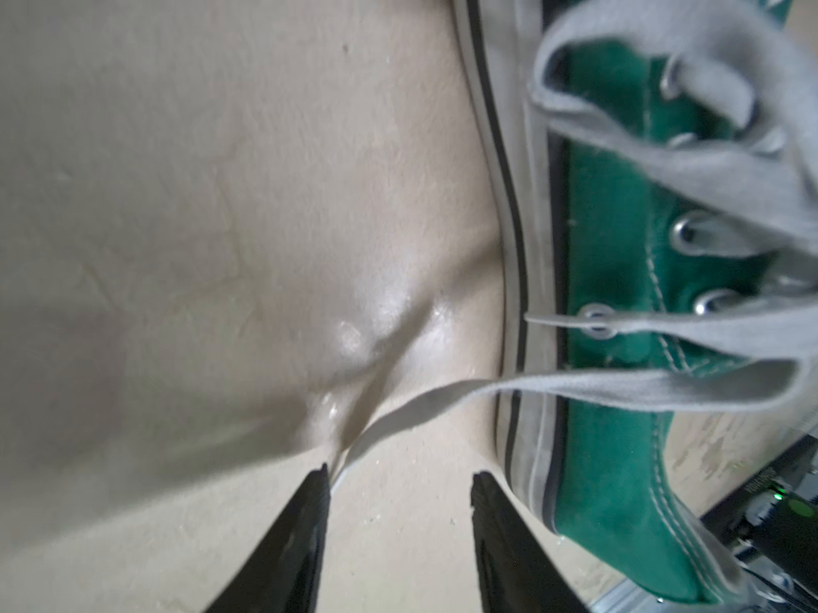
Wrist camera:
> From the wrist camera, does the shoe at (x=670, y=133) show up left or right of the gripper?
right
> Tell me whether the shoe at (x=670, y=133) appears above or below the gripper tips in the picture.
above
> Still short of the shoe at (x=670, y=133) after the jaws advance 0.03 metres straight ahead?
no
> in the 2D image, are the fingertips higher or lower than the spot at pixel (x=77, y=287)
lower
